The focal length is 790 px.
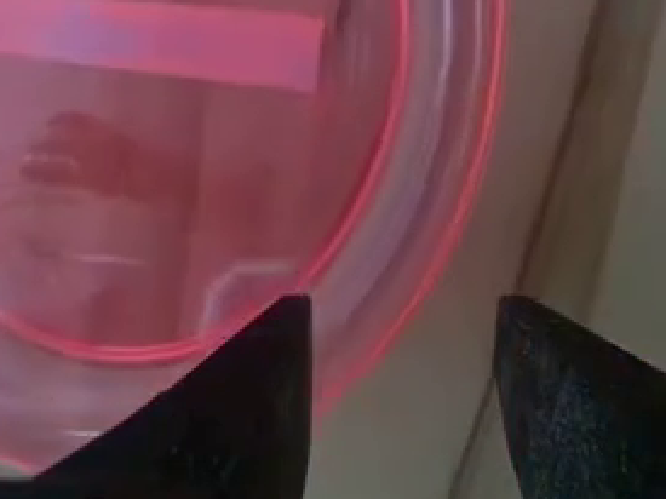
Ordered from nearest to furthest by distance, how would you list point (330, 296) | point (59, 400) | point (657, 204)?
1. point (657, 204)
2. point (330, 296)
3. point (59, 400)

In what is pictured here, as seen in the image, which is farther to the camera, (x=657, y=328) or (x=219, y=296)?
(x=219, y=296)

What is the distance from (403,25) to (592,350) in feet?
0.197

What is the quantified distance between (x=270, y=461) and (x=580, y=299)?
6.4cm

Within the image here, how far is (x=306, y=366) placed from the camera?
9.1 centimetres

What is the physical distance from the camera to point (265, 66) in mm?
131

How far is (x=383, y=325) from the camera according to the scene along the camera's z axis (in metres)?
0.131

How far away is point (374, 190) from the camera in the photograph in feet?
0.418

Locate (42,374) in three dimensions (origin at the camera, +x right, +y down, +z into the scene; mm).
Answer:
(-58, 25, 160)

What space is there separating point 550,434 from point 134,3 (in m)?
0.101

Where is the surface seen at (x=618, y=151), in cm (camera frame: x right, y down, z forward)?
(4.2, -1.4, 11.3)

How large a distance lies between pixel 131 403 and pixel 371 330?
0.170ft

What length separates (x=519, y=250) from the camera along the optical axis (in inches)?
4.75

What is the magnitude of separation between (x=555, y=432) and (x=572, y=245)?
40 millimetres

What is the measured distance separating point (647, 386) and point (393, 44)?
0.068 meters

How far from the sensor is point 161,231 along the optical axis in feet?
0.470

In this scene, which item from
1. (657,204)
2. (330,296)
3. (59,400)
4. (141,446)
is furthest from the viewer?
(59,400)

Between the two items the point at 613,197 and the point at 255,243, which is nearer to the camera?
the point at 613,197

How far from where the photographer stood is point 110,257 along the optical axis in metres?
0.149

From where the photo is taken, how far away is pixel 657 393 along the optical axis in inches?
2.96

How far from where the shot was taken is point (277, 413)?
7.6 cm

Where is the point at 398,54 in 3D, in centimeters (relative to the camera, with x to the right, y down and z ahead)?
(1.0, -3.1, 12.2)

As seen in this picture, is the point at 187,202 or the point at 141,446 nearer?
the point at 141,446
